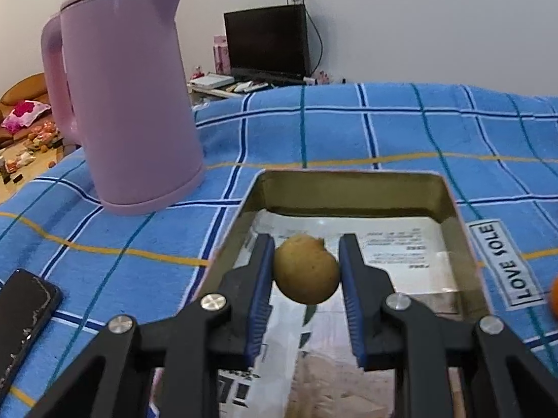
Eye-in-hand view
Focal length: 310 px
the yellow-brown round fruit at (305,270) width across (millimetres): 22
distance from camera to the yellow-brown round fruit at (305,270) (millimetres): 104
